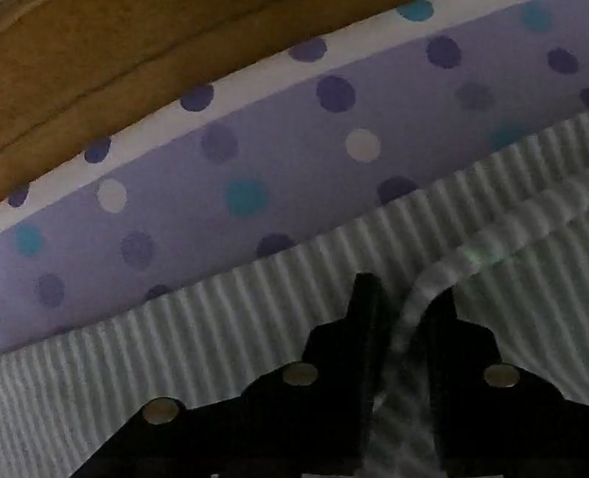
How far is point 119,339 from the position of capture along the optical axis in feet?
0.46

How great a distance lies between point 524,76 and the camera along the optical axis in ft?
0.45

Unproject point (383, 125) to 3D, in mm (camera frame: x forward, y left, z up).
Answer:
(143, -29, 37)

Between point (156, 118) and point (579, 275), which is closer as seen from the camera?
point (579, 275)

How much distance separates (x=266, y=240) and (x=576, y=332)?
0.10 meters

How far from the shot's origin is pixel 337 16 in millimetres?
151

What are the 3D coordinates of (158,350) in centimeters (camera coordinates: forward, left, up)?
(13.7, 4.4, -3.5)

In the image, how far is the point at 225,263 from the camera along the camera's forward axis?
142mm

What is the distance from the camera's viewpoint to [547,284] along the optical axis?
11.5cm

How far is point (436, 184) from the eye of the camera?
0.13 m

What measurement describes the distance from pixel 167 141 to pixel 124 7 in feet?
0.16

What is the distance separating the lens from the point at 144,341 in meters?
0.14

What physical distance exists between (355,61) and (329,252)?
68 millimetres

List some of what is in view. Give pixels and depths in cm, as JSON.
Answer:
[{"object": "lilac dotted sheet", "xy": [274, 132], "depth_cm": 14.9}]

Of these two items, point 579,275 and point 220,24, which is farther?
point 220,24

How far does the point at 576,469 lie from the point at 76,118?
0.17 meters

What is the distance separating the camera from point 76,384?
14.0cm
